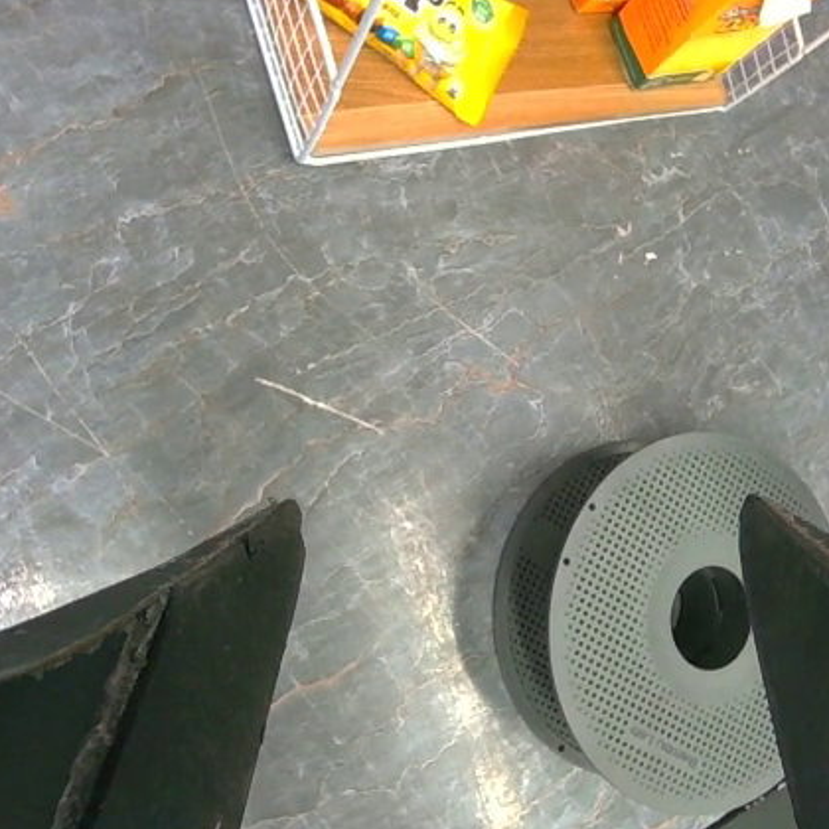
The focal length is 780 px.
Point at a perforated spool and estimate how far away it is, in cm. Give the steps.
Location: (678, 731)
Endpoints: (645, 801), (711, 434)
Size in the image = √((711 - 645)² + (801 - 434)²) = 373 px
Real size ≈ 18.9 cm
Depth = focal length × real size / size in the image = 780 × 18.9 / 373 = 39.5 cm
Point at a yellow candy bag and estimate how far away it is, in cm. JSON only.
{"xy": [452, 34], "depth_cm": 40.3}
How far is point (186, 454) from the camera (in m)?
0.36
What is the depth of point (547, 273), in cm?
46.1
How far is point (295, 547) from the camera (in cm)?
14.6
